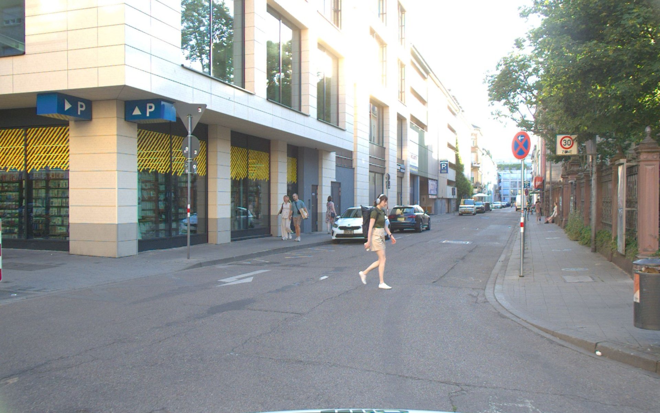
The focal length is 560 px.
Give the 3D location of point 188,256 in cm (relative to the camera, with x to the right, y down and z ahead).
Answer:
(-416, 144, 1573)

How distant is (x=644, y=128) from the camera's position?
12498 mm

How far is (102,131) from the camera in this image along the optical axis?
14071 mm

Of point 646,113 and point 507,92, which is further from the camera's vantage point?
point 507,92

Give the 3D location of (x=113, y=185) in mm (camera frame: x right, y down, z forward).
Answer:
(-5570, -419, 13959)

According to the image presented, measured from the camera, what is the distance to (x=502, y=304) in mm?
9319

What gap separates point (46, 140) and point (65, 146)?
85 centimetres

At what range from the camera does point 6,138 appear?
51.4 feet

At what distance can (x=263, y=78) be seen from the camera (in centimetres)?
1845

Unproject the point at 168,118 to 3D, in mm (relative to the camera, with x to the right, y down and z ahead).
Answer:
(-4193, -2019, 13941)

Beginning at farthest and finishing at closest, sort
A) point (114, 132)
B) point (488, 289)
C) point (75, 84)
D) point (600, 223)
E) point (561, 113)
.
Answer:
point (600, 223) → point (561, 113) → point (114, 132) → point (75, 84) → point (488, 289)

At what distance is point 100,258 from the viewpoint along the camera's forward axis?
555 inches

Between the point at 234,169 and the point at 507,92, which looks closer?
the point at 234,169

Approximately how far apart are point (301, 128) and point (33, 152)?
9574mm

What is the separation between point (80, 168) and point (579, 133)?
12514mm

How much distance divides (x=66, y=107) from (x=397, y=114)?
32674 millimetres

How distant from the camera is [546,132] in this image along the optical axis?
41.1 m

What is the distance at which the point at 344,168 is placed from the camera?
31665mm

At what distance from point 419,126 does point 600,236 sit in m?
42.6

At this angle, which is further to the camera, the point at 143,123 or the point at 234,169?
the point at 234,169

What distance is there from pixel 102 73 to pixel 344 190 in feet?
65.1

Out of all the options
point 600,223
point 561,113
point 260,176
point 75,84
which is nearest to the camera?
point 75,84

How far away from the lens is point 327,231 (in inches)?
1103
